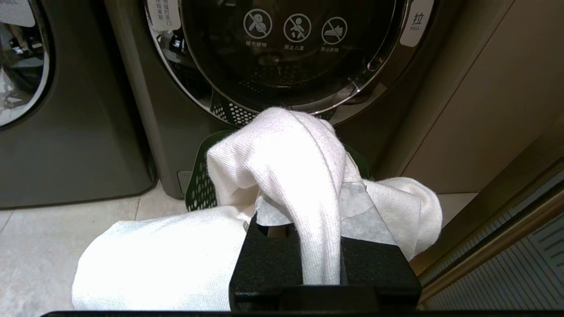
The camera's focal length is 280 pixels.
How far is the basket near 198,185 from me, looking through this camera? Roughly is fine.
0.63 m.
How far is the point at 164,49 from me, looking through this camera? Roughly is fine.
0.53 m.
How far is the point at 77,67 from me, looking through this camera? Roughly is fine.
0.56 m.
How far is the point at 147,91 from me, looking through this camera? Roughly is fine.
0.60 m.
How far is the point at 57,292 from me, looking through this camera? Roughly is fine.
0.68 m.
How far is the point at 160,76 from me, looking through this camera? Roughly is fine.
0.58 m.
